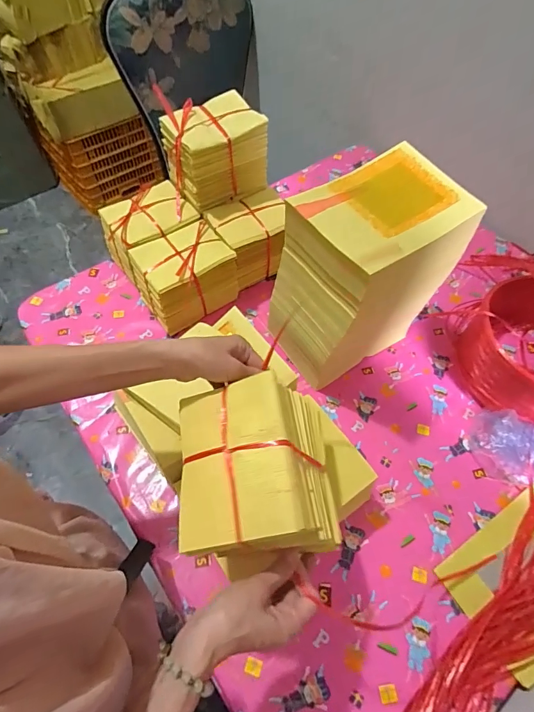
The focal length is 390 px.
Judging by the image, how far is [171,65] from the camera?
1105 millimetres

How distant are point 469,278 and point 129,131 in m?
1.625

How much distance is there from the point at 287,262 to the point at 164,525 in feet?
1.450

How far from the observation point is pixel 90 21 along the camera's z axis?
158.1 cm

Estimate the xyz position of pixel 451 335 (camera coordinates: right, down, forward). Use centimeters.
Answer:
(36.9, -4.2, 78.7)

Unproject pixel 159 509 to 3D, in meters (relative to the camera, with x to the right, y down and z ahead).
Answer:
(-0.166, 0.237, 0.607)

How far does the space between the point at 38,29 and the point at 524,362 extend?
196.3 centimetres

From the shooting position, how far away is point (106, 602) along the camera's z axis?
295mm

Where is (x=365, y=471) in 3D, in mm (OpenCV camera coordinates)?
(135, 158, 537)

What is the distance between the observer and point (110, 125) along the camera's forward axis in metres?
1.712

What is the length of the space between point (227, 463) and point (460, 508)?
0.437 m

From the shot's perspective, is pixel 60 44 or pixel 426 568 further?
pixel 60 44

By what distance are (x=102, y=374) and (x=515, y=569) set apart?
62.2cm

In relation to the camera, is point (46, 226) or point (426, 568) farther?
point (46, 226)

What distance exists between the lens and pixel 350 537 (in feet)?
1.939

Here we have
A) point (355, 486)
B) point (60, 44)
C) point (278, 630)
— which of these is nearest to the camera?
point (278, 630)

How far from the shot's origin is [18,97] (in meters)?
1.739

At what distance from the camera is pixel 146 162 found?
189.6 cm

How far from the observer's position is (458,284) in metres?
0.847

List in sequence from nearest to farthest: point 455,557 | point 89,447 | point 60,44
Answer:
point 455,557
point 89,447
point 60,44

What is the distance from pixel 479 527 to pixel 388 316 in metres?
0.353

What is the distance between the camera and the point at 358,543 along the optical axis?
58.7 centimetres

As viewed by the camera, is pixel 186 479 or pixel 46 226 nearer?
pixel 186 479
